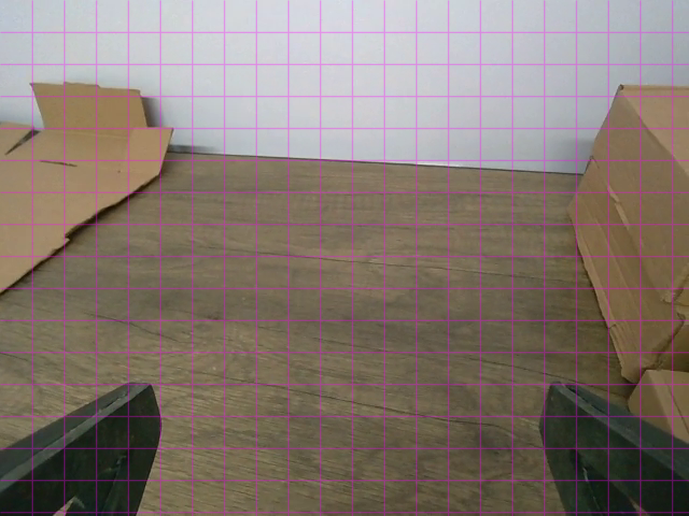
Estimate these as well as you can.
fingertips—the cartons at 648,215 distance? 23.3 cm.
